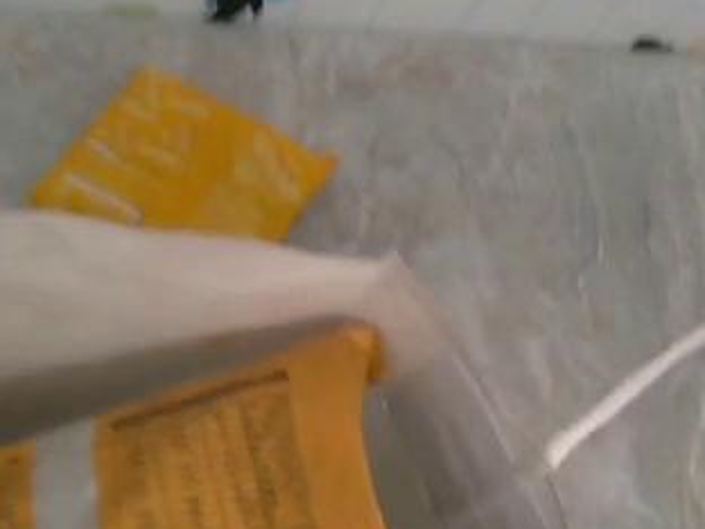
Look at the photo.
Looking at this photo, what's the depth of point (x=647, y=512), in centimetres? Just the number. 52.1
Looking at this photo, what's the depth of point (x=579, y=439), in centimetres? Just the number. 53.0
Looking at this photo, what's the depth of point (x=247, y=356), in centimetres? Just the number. 23.3
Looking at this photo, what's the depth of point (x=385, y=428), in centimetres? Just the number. 24.6
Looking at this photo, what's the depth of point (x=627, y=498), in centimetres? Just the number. 52.1
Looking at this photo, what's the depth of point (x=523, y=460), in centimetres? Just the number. 20.8
